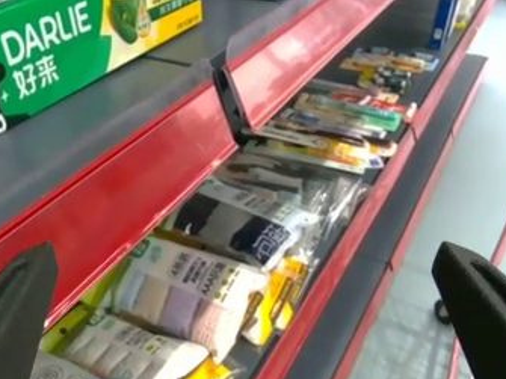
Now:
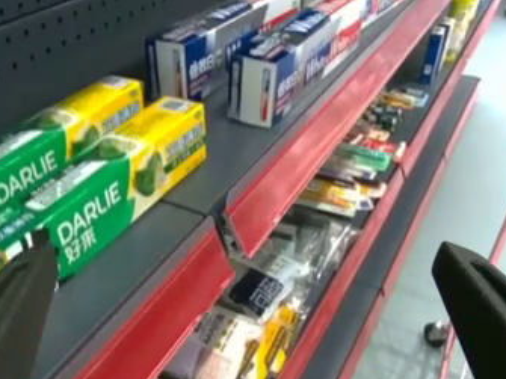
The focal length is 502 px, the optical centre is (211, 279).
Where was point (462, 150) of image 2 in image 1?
[470, 128]
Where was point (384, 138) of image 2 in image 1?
[393, 100]
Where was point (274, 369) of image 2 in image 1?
[279, 325]
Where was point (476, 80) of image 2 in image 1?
[483, 59]
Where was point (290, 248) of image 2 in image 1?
[296, 199]
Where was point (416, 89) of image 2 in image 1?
[425, 54]
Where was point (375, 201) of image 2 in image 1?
[385, 160]
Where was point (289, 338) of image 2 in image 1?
[296, 292]
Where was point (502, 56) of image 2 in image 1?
out of view
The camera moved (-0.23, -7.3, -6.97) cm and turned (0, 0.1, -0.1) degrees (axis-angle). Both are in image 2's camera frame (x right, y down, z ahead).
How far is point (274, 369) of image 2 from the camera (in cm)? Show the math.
In image 1: (279, 325)
Lens distortion: small
Without the rotation = (279, 325) rotated by (0, -0.1, 0.1) degrees = (278, 325)
Parallax in y = 325 - 369 = -44 px
Pixels from centre = 325 - 279 = 46 px
Depth = (focal length * move down - pixels from centre * move ahead) / parallax = (502 * (-7.3) - 46 * (-6.97)) / (-44) = (-3664.6 - (-320.62)) / (-44) = -3343.98 / (-44) = 76.0 cm
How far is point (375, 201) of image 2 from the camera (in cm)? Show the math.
In image 1: (385, 160)
Lens distortion: small
Without the rotation = (385, 160) rotated by (0, -0.1, 0.1) degrees = (384, 160)
Parallax in y = 160 - 201 = -41 px
Pixels from centre = 160 - 279 = -119 px
Depth = (focal length * move down - pixels from centre * move ahead) / parallax = (502 * (-7.3) - (-119) * (-6.97)) / (-41) = (-3664.6 - 829.43) / (-41) = -4494.03 / (-41) = 109.6 cm
